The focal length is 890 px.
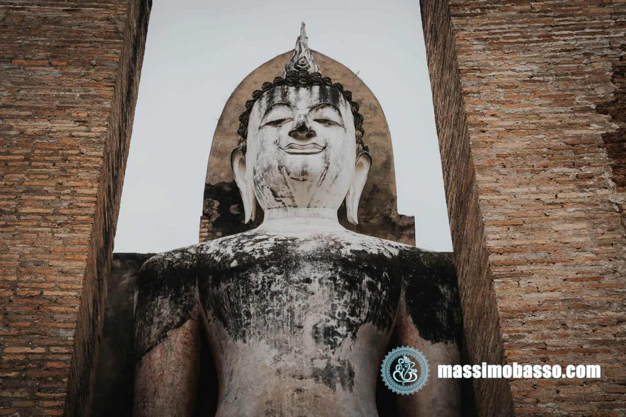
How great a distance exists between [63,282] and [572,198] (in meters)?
3.56

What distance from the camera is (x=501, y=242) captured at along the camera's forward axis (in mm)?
6012

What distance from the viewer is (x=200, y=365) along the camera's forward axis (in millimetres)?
6496

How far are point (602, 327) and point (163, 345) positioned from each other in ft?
9.95

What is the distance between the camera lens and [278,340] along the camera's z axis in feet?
19.8

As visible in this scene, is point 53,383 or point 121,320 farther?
point 121,320

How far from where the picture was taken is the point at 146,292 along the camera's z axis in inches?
265

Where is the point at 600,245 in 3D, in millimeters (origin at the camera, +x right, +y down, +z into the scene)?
(1927, 247, 5957)

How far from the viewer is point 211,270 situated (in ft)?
21.4

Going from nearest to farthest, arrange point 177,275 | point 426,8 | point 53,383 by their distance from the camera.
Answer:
point 53,383, point 177,275, point 426,8

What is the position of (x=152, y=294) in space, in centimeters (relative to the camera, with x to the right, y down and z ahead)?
(-121, 65, 668)

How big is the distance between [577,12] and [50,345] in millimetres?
4800

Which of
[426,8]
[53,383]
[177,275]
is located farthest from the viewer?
[426,8]

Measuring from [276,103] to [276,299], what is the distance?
1984 millimetres

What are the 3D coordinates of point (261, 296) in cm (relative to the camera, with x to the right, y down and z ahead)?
(-36, 62, 621)

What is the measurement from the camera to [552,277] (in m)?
5.84

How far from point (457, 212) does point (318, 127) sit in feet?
4.40

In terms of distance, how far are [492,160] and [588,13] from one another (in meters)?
1.72

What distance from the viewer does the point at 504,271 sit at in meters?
5.87

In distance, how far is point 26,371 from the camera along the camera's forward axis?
5727 mm

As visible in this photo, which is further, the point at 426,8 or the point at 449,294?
the point at 426,8

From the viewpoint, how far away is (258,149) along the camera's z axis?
7344 mm

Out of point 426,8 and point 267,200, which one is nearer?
point 267,200
